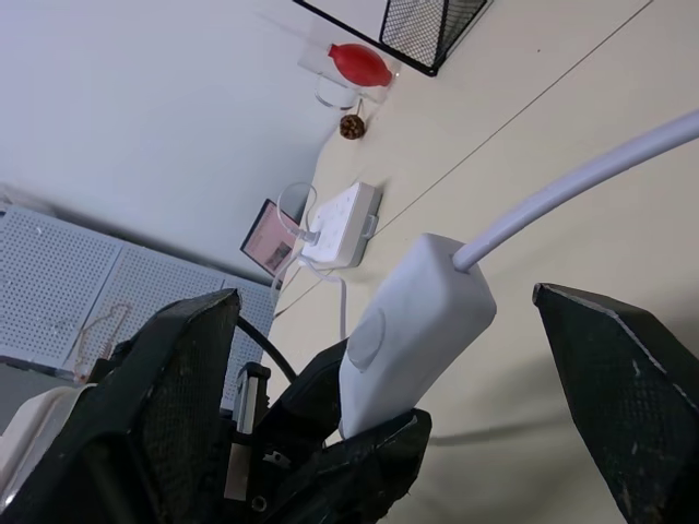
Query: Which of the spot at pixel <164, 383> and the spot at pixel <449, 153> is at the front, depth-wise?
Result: spot at pixel <164, 383>
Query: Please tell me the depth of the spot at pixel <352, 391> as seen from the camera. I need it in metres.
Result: 0.108
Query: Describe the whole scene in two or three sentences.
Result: A dark gripper is at a pale tabletop, with a white block-shaped device on a thick white cord between its jaws. Farther along the table are a white power strip with a plug in it, a red object, a small brown ball-like item and a black mesh container. A plain pale wall and light perforated panels are in the background.
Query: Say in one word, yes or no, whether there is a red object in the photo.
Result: Yes
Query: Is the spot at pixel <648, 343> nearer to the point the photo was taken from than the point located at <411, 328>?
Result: Yes
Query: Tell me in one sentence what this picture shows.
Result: The picture shows a tilted close-up view of a dark gripper around a white corded device over a pale tabletop, with a power strip and a few small items beyond it.
